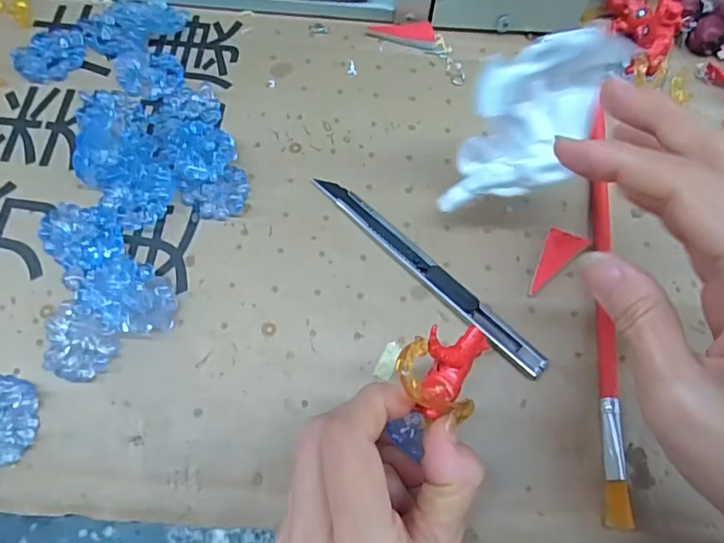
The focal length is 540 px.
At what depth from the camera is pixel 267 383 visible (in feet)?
0.759

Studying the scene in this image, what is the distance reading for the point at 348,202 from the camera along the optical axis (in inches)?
10.52

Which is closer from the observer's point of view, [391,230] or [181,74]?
[391,230]

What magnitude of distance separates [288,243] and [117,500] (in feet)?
0.425

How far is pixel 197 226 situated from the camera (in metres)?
0.262

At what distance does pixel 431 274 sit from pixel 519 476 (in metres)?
0.094

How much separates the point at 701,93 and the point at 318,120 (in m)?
0.222

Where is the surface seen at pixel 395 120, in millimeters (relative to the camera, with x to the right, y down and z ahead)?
(18, -82, 293)

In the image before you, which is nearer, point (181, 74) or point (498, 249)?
point (498, 249)

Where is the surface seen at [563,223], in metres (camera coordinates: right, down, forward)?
(0.102, -0.024, 0.273)

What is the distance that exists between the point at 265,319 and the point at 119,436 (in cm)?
7.6

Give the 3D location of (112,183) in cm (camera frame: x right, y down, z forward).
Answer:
(-11.7, -4.1, 25.2)

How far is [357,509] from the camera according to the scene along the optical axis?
0.162m

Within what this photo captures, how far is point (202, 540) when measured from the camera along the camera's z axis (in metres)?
0.215

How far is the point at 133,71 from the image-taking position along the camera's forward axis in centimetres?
29.5

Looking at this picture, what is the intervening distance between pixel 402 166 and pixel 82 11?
0.211 m

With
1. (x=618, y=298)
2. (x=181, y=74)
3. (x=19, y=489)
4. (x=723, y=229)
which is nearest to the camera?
(x=723, y=229)

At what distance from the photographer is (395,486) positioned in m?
0.210

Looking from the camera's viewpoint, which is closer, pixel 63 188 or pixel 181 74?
pixel 63 188

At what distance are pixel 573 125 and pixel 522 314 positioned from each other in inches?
3.41

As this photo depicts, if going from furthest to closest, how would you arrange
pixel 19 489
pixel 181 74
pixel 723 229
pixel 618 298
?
1. pixel 181 74
2. pixel 19 489
3. pixel 618 298
4. pixel 723 229

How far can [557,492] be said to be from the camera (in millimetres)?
221

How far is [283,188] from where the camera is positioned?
0.272 meters
